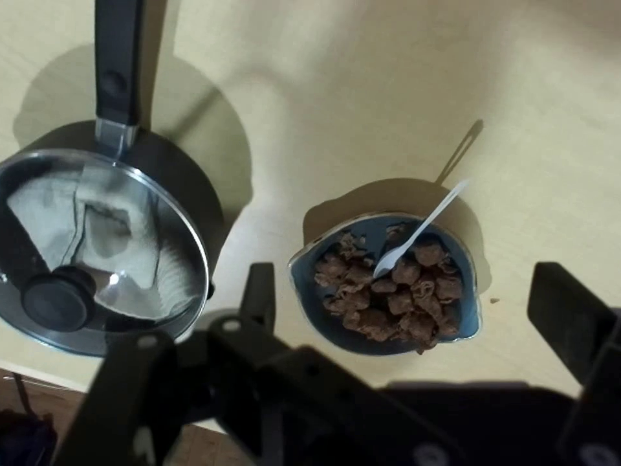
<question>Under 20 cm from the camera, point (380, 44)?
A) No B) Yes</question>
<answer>A</answer>
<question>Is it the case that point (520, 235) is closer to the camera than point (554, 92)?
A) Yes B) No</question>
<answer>B</answer>
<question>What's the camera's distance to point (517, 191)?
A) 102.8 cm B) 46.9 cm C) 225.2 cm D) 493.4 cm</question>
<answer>B</answer>
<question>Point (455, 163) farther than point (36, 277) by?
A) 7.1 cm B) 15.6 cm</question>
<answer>A</answer>
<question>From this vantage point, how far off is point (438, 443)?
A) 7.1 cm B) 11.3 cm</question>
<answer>A</answer>
